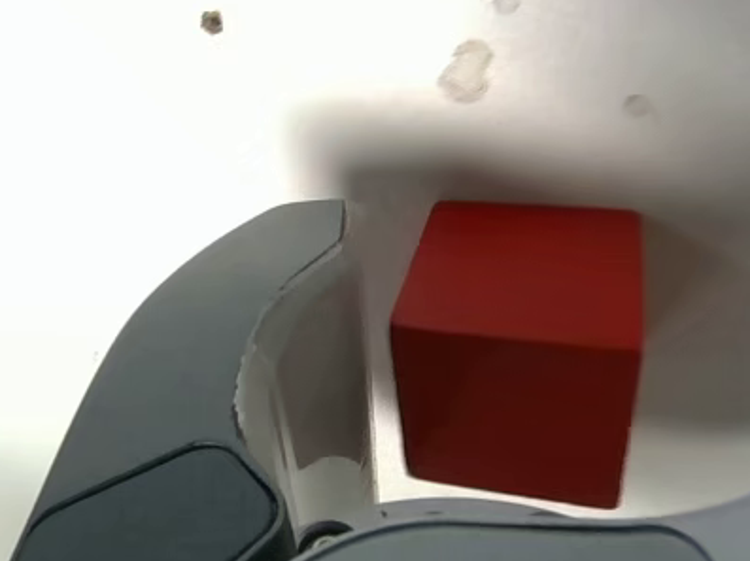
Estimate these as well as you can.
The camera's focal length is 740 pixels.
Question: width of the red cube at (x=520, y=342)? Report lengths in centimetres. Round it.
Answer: 4cm

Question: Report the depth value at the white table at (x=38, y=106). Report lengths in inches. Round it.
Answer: Around 7in.

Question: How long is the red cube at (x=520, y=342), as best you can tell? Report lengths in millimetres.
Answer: Approximately 53mm.

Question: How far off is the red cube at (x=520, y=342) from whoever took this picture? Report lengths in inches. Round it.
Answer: The camera is 4in from the red cube at (x=520, y=342).

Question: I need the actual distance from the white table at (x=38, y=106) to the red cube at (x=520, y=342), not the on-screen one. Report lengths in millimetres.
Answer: My estimate is 122mm.

